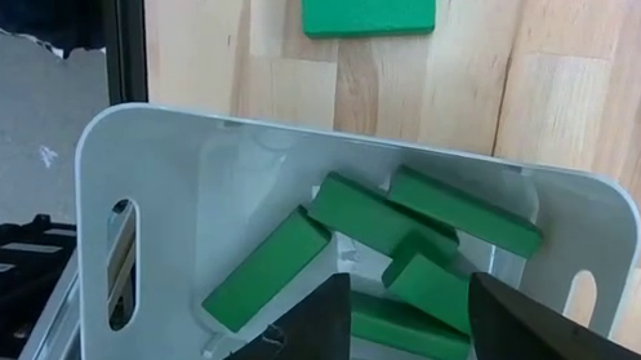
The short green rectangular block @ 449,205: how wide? Probably around 1.7 centimetres.
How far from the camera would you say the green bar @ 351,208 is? 20.6 centimetres.
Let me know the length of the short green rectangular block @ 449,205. I make the short green rectangular block @ 449,205 about 7.9 centimetres.
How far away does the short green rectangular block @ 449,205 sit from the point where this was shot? Its depth is about 20.1 centimetres.
